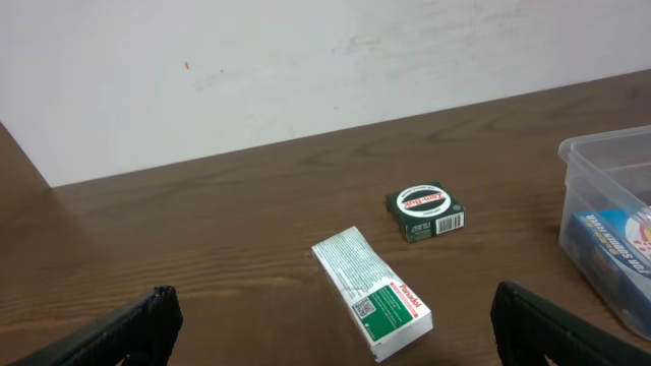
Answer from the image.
Q1. In which horizontal direction must the green Zam-Buk box @ <428, 211> be translated to be centred in the frame? Format: JSON
A1. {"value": "left"}

Q2. The container @ <604, 239> is where the green Zam-Buk box @ <428, 211> has to end up. Which way does it move, left or right? Format: JSON
A2. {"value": "right"}

Q3. Does the gripper undershoot the container @ <604, 239> with its fingertips when it advances 30 centimetres in its pointing direction? Format: JSON
A3. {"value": false}

